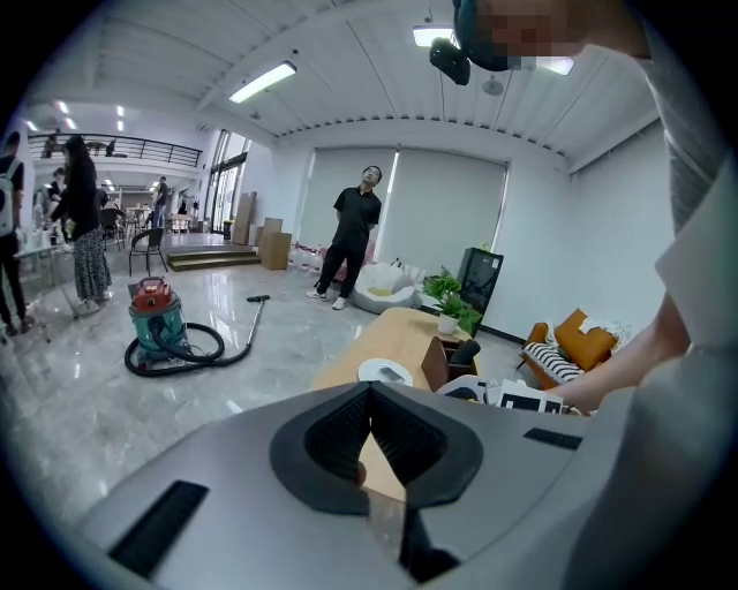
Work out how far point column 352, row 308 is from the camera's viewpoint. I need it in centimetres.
About 215.0 centimetres from the camera.
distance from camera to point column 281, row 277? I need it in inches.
That's 107.5 inches.
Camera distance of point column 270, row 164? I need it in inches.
Its depth is about 123.4 inches.
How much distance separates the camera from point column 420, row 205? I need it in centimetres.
Approximately 249.4 centimetres.
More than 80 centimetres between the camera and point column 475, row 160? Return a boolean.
true
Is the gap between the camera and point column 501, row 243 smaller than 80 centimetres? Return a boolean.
false
